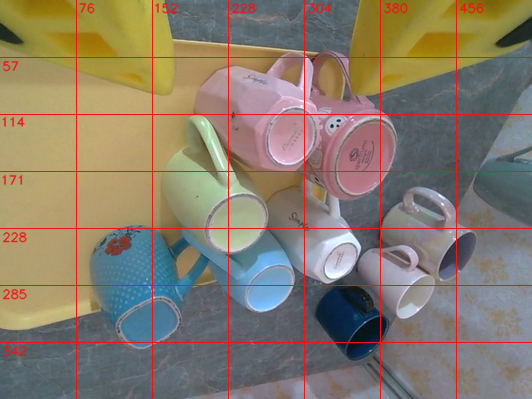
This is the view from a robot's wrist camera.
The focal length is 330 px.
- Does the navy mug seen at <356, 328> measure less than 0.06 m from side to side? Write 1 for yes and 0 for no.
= 0
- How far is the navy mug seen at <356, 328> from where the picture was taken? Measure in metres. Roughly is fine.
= 0.48
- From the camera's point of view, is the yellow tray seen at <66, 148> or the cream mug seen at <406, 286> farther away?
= cream mug
